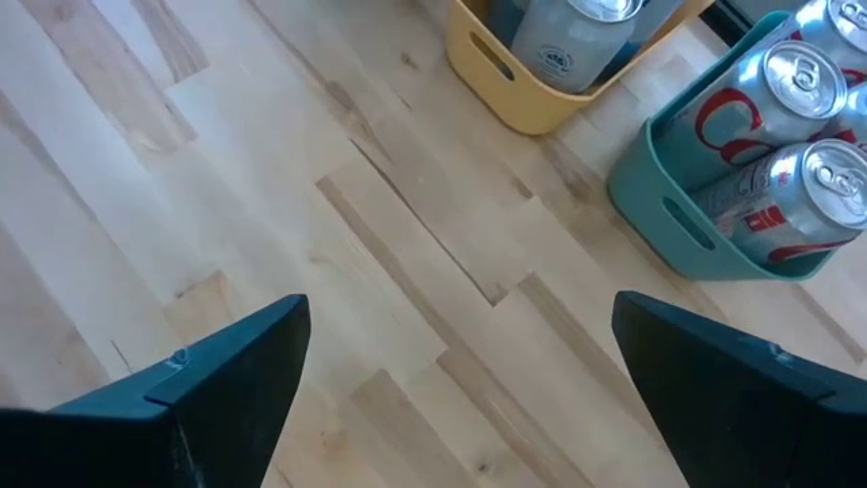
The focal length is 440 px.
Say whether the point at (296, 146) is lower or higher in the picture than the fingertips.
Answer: Higher
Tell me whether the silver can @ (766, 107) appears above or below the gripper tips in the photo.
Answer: Above
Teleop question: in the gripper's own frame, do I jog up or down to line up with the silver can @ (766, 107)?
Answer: Up
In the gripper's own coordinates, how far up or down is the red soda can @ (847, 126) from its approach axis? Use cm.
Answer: Up 2.8 cm
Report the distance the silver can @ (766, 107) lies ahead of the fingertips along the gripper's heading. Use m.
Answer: 0.175 m
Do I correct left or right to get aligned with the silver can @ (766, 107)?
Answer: Right
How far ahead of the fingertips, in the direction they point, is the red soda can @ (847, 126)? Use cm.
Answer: 18.2 cm
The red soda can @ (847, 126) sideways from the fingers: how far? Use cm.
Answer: Right 24.7 cm
